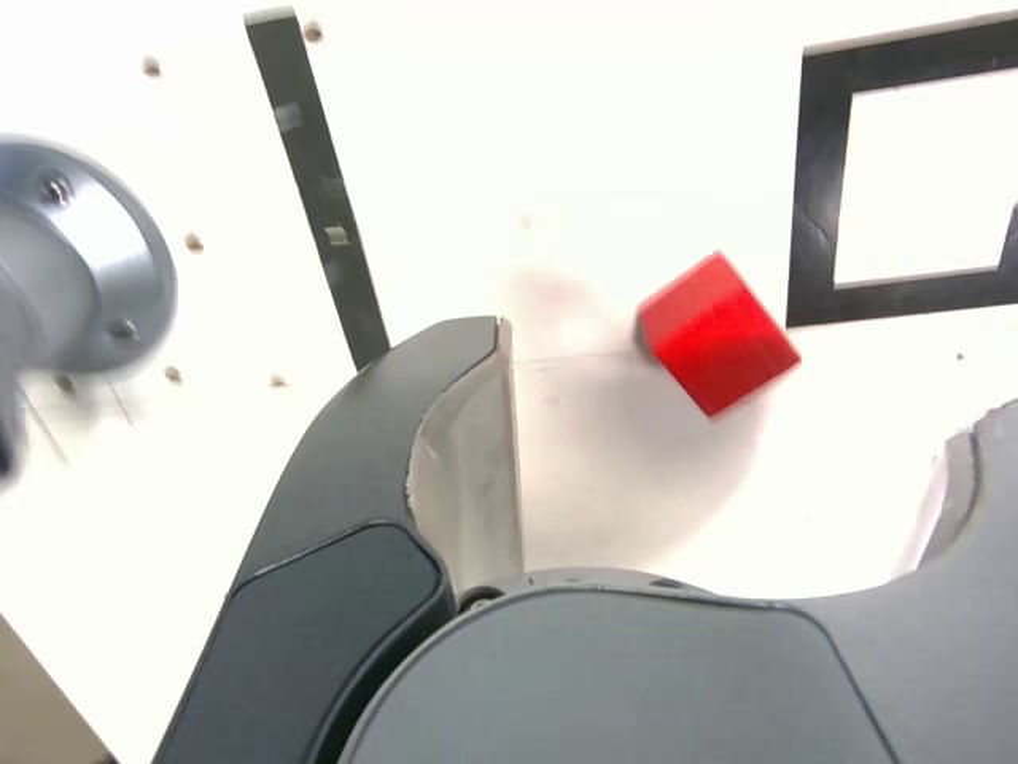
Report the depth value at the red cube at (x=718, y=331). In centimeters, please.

approx. 22.4 centimeters

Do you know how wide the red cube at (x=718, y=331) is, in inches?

approx. 1.6 inches

